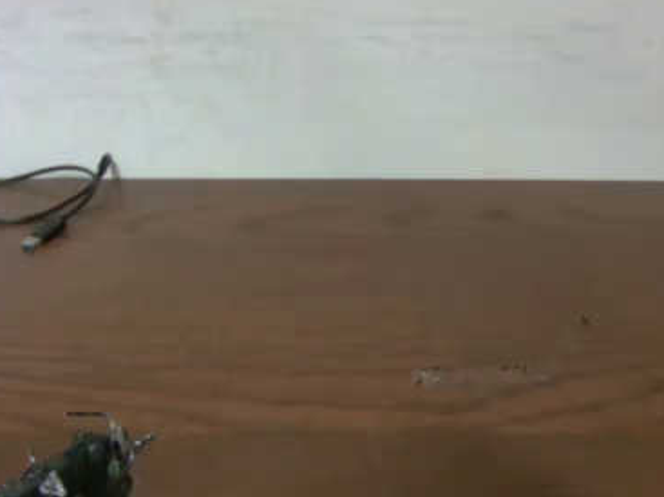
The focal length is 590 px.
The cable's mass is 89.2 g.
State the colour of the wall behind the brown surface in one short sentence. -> The wall is white.
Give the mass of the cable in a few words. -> 89.2 g
i need the depth for the dark brown wooden bench at (465, 293)
Give it in inches. Leave out the unit. -> 16.9
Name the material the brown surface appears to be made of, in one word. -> Wood
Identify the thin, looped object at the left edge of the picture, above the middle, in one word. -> Cable
